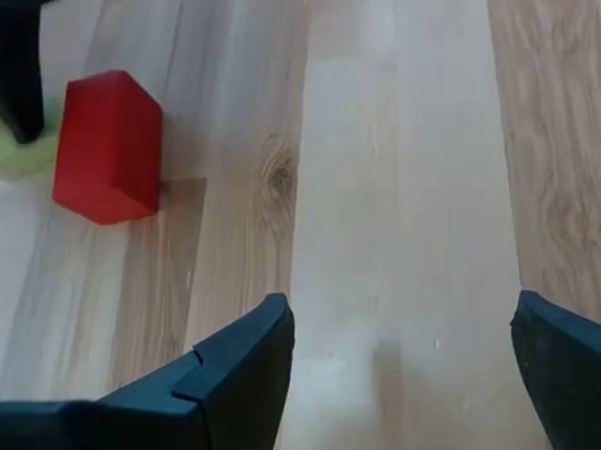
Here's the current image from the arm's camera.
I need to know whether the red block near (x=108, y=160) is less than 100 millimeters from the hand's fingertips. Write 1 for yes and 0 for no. 0
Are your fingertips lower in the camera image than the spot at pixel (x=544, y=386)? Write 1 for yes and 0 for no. 0
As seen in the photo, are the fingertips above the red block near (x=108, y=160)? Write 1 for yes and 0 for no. 0
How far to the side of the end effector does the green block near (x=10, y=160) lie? left by 18.7 centimeters
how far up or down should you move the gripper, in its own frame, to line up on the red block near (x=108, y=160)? up by 2.6 centimeters
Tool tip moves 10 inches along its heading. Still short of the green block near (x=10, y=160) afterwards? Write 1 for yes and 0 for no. 0
